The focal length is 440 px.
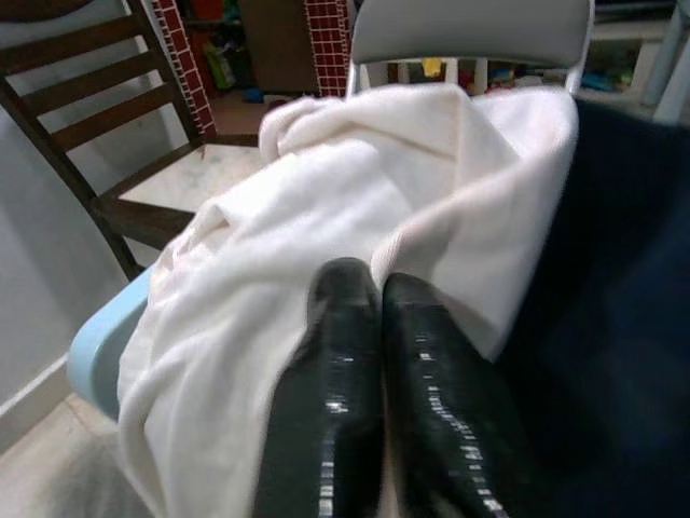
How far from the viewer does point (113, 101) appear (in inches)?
39.65

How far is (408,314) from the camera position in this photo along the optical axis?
0.245 feet

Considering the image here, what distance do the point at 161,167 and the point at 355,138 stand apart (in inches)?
39.69

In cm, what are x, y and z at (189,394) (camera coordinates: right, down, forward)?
(-3.9, 3.3, 10.6)

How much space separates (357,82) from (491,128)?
0.821 metres

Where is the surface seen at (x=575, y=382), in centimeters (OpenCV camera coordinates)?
(6.1, 3.3, 11.7)

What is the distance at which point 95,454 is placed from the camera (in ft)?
3.029

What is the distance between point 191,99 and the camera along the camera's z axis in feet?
3.870

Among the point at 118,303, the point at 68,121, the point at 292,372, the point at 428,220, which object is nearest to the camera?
the point at 292,372

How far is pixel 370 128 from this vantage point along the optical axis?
126mm

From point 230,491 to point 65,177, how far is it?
0.990 meters

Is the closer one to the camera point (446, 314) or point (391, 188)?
point (446, 314)

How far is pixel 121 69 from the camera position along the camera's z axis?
97.4 cm

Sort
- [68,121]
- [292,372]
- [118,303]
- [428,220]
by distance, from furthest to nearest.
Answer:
1. [68,121]
2. [118,303]
3. [428,220]
4. [292,372]

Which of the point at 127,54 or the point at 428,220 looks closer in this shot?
the point at 428,220

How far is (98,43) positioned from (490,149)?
108.9 cm

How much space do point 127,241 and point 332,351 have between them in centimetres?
109.0

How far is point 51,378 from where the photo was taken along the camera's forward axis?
3.323 feet

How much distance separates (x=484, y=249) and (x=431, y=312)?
3.7 centimetres

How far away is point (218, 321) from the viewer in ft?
0.378

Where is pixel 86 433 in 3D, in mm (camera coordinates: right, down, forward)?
(-583, 387, 966)

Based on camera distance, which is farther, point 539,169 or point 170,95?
point 170,95

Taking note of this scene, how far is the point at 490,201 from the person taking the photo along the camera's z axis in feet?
0.347
